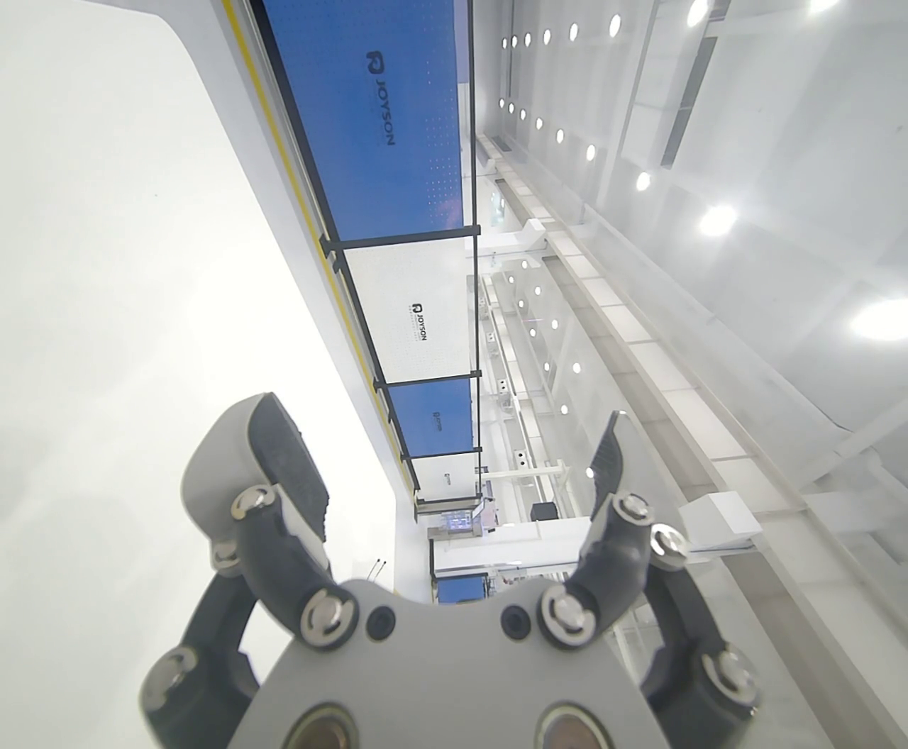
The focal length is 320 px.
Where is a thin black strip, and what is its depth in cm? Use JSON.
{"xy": [445, 232], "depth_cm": 211.6}
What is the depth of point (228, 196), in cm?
32.5
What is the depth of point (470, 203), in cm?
207.3
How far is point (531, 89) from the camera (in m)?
5.450
